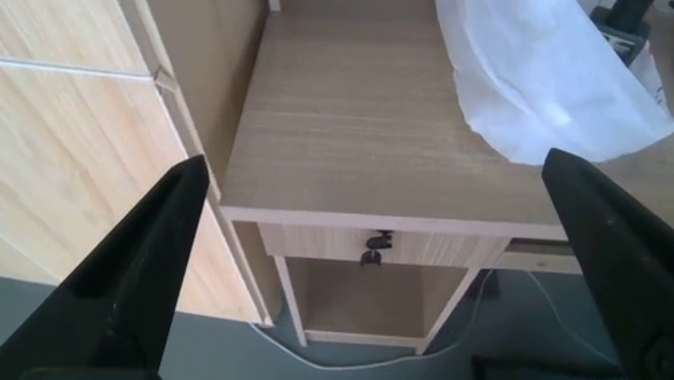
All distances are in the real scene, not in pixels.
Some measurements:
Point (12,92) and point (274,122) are 25.6 cm apart.
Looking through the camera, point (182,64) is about 40.7 cm away.
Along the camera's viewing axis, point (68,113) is 43.4 cm out.
